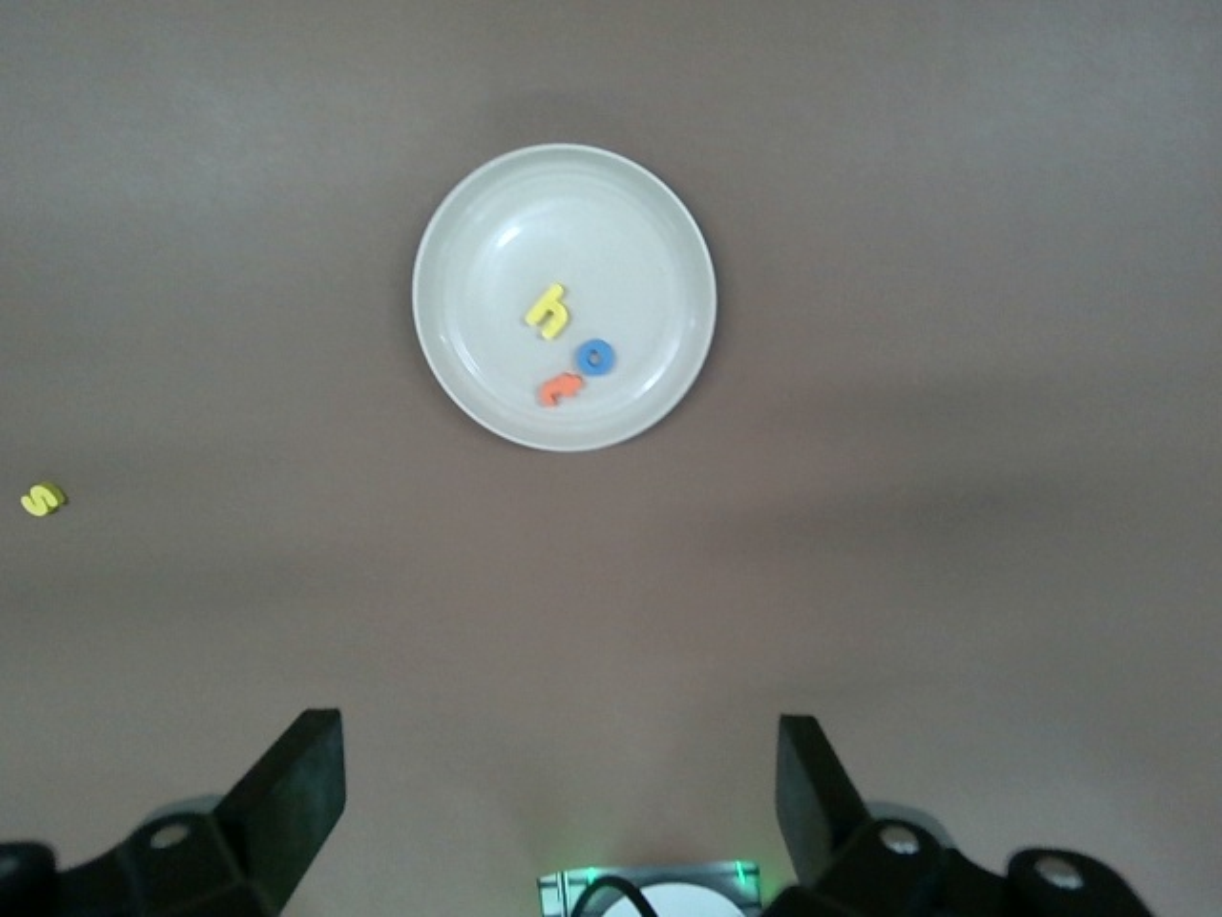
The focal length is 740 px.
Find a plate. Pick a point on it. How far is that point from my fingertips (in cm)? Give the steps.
Where the fingertips would meet: at (567, 730), depth: about 16.4 cm
Plate: at (562, 247), depth: about 49.2 cm
Ahead = object depth - fingertip depth = 49.2 - 16.4 = 32.8 cm
Right of the fingertips: about -2.5 cm
Down from the fingertips: about -20.2 cm
Distance = sqrt(ahead^2 + right^2 + down^2) = sqrt(32.8^2 + (-2.5)^2 + (-20.2)^2) = 38.6 cm
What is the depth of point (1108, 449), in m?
0.545
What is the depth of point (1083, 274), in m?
0.508
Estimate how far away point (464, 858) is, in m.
0.647
